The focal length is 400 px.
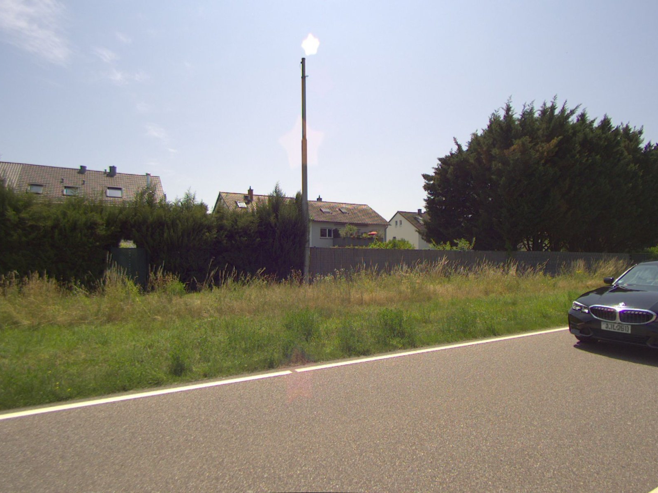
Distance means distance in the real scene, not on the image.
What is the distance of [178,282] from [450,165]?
21.6 m

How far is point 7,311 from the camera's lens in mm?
6976

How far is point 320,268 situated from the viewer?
1901 cm

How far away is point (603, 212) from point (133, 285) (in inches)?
1094

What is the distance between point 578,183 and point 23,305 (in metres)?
27.3

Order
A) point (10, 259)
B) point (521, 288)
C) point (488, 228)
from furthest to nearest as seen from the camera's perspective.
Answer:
point (488, 228) → point (521, 288) → point (10, 259)

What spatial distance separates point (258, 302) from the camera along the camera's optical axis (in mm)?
9583

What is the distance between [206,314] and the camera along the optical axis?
8.26 metres

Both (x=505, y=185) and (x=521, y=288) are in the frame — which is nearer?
(x=521, y=288)

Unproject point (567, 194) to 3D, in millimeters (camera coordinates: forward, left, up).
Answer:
(24610, -14164, 2951)

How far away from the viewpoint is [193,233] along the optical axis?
1596 centimetres

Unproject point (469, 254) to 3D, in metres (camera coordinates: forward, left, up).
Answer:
(24.47, -8.37, -0.44)

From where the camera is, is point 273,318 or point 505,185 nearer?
point 273,318

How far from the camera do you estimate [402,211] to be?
2568 inches

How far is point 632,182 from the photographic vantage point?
27.6 m

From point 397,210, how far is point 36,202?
5549 cm

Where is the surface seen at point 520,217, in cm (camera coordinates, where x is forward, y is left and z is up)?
(2427, -1124, 161)

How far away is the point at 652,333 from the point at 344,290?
259 inches

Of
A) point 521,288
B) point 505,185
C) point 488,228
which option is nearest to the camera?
point 521,288

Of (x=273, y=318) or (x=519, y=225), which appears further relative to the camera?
(x=519, y=225)

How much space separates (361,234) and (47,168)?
34.9 meters

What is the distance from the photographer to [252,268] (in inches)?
684

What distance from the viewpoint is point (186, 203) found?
656 inches
